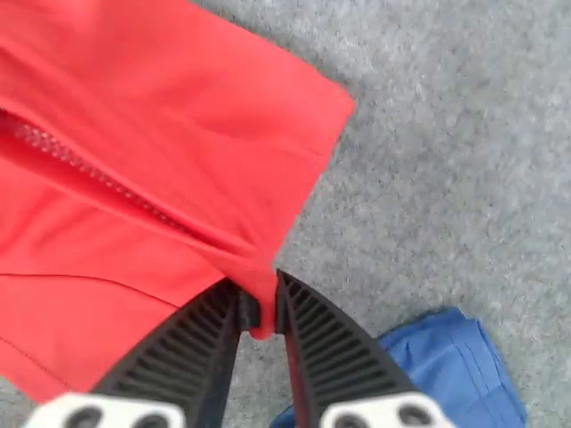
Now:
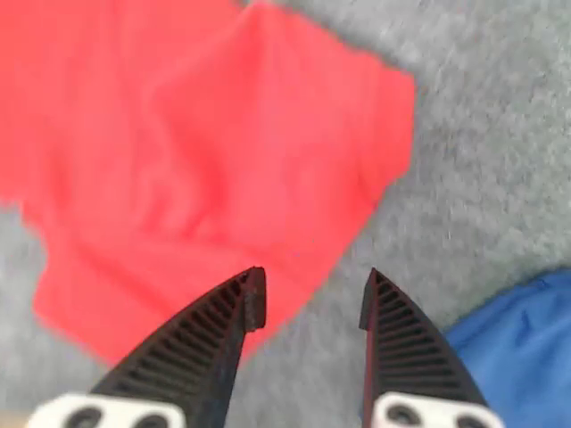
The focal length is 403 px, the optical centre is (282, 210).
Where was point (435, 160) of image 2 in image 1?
[337, 215]
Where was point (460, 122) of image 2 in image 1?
[358, 186]
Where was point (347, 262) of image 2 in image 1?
hidden
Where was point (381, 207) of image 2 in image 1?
[291, 252]
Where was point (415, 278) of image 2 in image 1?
hidden
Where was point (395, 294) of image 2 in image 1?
on the gripper
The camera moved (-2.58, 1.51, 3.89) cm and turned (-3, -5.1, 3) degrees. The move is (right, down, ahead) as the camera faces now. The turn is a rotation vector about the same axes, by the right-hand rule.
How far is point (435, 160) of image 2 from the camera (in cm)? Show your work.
In image 1: (337, 215)
Lens distortion: small
Corrected for the turn = (337, 215) rotated by (3, 5.1, -3) degrees = (374, 190)
Parallax in x = 374 - 435 = -61 px
Pixels from centre = 374 - 282 = 92 px
Depth = (focal length * move right - pixels from centre * move ahead) / parallax = (403 * (-2.58) - 92 * 3.89) / (-61) = (-1039.74 - 357.88) / (-61) = -1397.62 / (-61) = 22.9 cm
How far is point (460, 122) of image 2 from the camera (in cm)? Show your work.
In image 1: (358, 186)
Lens distortion: small
Corrected for the turn = (358, 186) rotated by (3, 5.1, -3) degrees = (394, 159)
Parallax in x = 394 - 460 = -66 px
Pixels from centre = 394 - 282 = 112 px
Depth = (focal length * move right - pixels from centre * move ahead) / parallax = (403 * (-2.58) - 112 * 3.89) / (-66) = (-1039.74 - 435.68) / (-66) = -1475.42 / (-66) = 22.4 cm
